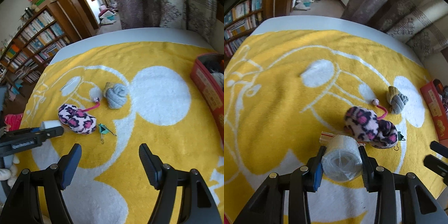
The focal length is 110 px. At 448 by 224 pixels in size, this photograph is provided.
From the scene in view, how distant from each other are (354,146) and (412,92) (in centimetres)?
27.4

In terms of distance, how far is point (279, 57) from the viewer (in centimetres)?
17.5

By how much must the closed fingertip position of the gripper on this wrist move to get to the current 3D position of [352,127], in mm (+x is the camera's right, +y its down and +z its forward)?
(12, -28, 1)

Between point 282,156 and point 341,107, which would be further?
point 341,107

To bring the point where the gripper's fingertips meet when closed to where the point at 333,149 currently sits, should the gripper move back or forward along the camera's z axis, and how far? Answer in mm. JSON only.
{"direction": "back", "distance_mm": 40}

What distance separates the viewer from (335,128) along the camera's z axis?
0.515 feet

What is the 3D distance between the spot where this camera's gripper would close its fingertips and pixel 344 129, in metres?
0.038

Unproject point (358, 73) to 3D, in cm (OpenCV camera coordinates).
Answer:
(4.6, -8.2, 20.9)

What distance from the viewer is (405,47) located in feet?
1.288

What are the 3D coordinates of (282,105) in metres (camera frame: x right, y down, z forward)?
(-0.082, -0.012, 0.147)

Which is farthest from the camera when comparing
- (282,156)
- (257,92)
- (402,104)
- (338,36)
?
(338,36)

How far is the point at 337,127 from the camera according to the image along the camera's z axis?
0.158m

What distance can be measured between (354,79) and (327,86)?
0.190 feet

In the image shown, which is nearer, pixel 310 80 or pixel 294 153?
pixel 294 153

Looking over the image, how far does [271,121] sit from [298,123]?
0.042 meters

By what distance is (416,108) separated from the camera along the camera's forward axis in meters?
0.230

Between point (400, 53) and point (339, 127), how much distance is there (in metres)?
0.408

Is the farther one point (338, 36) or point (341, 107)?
point (338, 36)

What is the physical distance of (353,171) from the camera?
0.085 m

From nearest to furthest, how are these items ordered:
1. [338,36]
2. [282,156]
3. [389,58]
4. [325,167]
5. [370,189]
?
[370,189]
[325,167]
[282,156]
[338,36]
[389,58]

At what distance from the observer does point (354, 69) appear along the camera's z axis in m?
0.211

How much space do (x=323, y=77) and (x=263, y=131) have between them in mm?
134

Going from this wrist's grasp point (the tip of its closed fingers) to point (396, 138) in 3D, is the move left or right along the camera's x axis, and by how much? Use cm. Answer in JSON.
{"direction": "right", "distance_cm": 7.6}

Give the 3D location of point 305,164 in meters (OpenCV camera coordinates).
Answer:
(-0.043, 0.070, 0.128)

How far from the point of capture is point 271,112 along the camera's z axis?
139 millimetres

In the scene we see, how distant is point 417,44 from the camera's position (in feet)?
1.237

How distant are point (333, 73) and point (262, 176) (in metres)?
0.211
